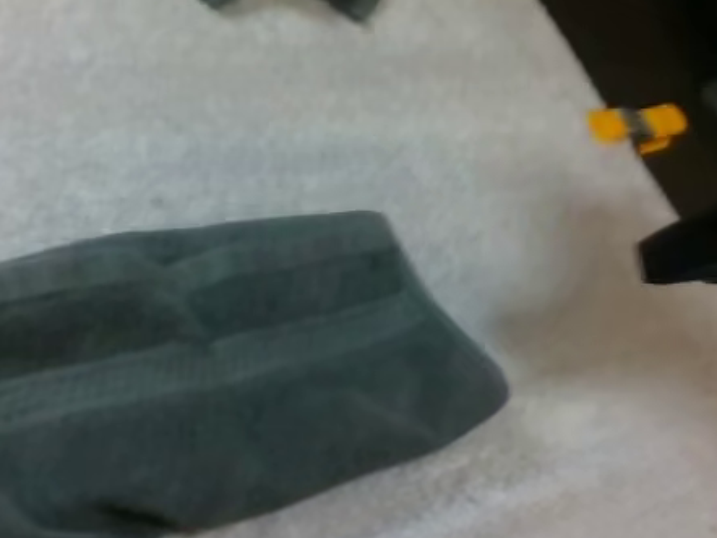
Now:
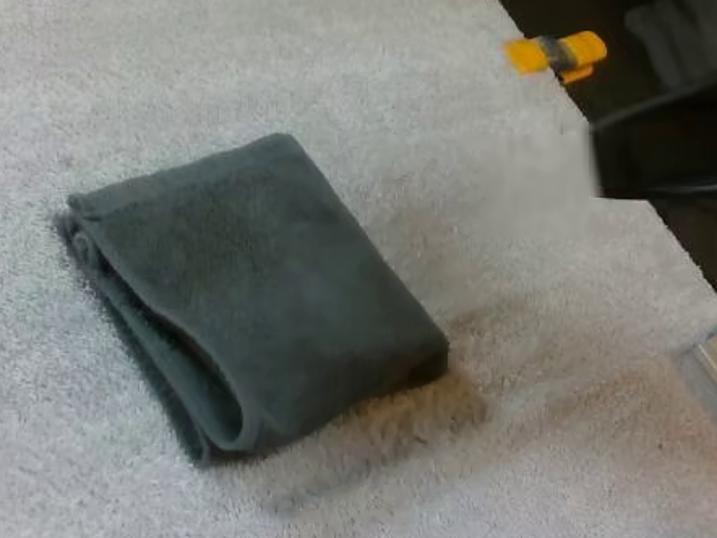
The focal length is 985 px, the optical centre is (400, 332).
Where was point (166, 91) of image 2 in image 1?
[256, 139]
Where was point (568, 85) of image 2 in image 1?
[645, 155]
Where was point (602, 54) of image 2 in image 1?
[680, 126]
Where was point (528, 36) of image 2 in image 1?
[609, 106]
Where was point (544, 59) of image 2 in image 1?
[623, 129]
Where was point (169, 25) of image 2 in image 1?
[264, 75]
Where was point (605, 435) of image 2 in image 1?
[658, 511]
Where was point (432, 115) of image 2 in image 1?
[509, 178]
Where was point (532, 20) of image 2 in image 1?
[615, 89]
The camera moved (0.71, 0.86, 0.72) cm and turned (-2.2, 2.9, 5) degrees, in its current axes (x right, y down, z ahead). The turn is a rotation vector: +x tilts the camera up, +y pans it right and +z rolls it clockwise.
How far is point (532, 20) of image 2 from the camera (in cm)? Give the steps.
In image 1: (615, 89)
Lens distortion: small
Corrected for the turn = (615, 89) rotated by (2.2, -2.9, -5) degrees = (542, 35)
Parallax in y = 35 - 20 = 15 px
Pixels from centre = 35 - 332 = -297 px
Depth = (focal length * move down - pixels from centre * move ahead) / parallax = (985 * 0.86 - (-297) * 0.72) / 15 = (847.1 - (-213.84)) / 15 = 1060.94 / 15 = 70.7 cm
